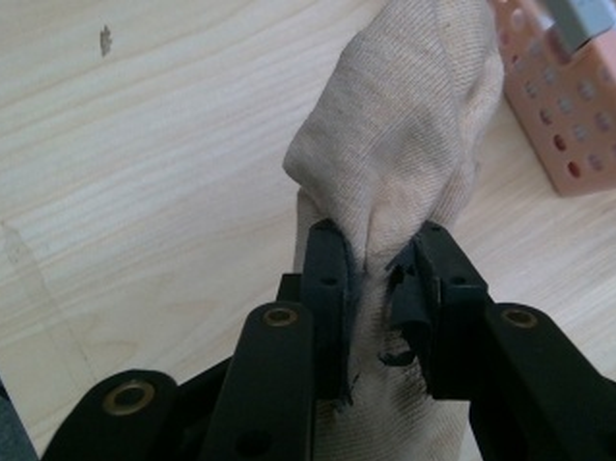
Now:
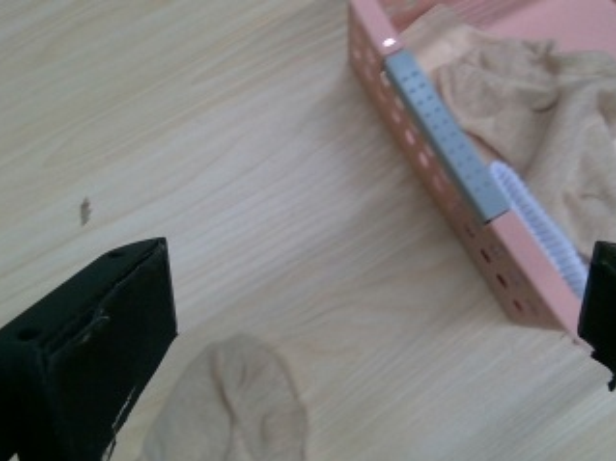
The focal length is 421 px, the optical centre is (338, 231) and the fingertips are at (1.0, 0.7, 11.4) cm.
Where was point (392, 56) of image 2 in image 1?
out of view
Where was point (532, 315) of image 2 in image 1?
[591, 175]
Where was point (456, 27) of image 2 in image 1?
out of view
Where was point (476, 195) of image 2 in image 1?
[579, 10]
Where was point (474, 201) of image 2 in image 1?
[576, 16]
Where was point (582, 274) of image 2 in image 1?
out of view
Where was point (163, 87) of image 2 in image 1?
out of view
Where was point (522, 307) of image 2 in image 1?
[579, 169]
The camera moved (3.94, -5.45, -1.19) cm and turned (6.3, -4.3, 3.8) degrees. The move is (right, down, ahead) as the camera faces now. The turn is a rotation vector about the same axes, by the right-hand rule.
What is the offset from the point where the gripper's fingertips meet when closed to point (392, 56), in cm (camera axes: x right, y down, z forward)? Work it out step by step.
Same point in image 1: out of view, so can't triangulate
Estimated depth: about 17.2 cm
Right of the camera = (x - centre x) * depth / focal length = (392 - 338) * 17.2 / 421 = 2.2 cm
Down from the camera = (y - centre y) * depth / focal length = (56 - 231) * 17.2 / 421 = -7.1 cm
From the fingertips = (right, down, depth) - fingertips = (2.2, -7.1, 17.2) - (1.0, 0.7, 11.4) = (1.2, -7.8, 5.8) cm
Between the fingers? no
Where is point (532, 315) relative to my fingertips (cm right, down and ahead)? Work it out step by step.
Same point in image 1: (591, 175)
Lens distortion: small
Without the rotation = (591, 175) rotated by (-6.3, 4.3, -3.8) degrees = (630, 202)
Parallax in y = 202 - 315 = -113 px
Pixels from centre = 202 - 231 = -29 px
Depth = (focal length * move down - pixels from centre * move ahead) / parallax = (421 * (-5.45) - (-29) * (-1.19)) / (-113) = (-2294.45 - 34.51) / (-113) = -2328.96 / (-113) = 20.6 cm
Right of the camera = (x - centre x) * depth / focal length = (532 - 338) * 20.6 / 421 = 9.5 cm
Down from the camera = (y - centre y) * depth / focal length = (315 - 231) * 20.6 / 421 = 4.1 cm
From the fingertips = (right, down, depth) - fingertips = (9.5, 4.1, 20.6) - (1.0, 0.7, 11.4) = (8.5, 3.4, 9.2) cm
Between the fingers? no
